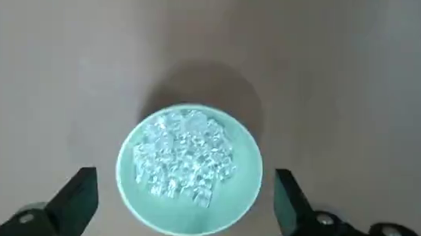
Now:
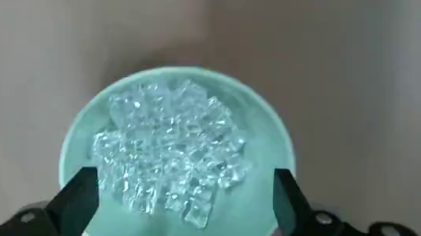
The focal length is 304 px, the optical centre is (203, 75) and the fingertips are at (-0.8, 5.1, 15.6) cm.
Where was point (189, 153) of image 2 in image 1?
[196, 157]
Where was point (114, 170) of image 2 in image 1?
[147, 169]
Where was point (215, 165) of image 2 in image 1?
[214, 165]
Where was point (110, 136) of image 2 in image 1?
[144, 147]
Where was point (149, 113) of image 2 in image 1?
[170, 131]
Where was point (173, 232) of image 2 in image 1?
[186, 209]
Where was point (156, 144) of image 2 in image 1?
[174, 151]
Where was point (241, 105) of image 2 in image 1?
[229, 126]
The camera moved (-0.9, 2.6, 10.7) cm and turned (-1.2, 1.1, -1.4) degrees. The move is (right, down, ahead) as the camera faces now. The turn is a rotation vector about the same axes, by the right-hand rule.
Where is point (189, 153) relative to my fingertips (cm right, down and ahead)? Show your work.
Match in image 1: (196, 157)
Lens distortion: small
Corrected for the turn = (196, 157) rotated by (1.2, -1.1, 1.4) degrees = (188, 150)
Disparity in y = 150 - 153 = -3 px, too small to triangulate
Depth by eye: about 20.8 cm
Right of the camera = (x - centre x) * depth / focal length = (189 - 203) * 20.8 / 304 = -1.0 cm
Down from the camera = (y - centre y) * depth / focal length = (153 - 75) * 20.8 / 304 = 5.3 cm
Offset = (right, down, depth) - fingertips = (-1.0, 5.3, 20.8) - (-0.8, 5.1, 15.6) = (-0.2, 0.2, 5.2) cm
Would closing now pinch that exact spot? no
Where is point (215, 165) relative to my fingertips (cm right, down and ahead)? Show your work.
Match in image 1: (214, 165)
Lens distortion: small, but the point shifts too little to triangulate reliably
Depth by eye: about 20.9 cm
Right of the camera = (x - centre x) * depth / focal length = (215 - 203) * 20.9 / 304 = 0.8 cm
Down from the camera = (y - centre y) * depth / focal length = (165 - 75) * 20.9 / 304 = 6.2 cm
Offset = (right, down, depth) - fingertips = (0.8, 6.2, 20.9) - (-0.8, 5.1, 15.6) = (1.6, 1.1, 5.3) cm
Would closing now pinch that exact spot? no
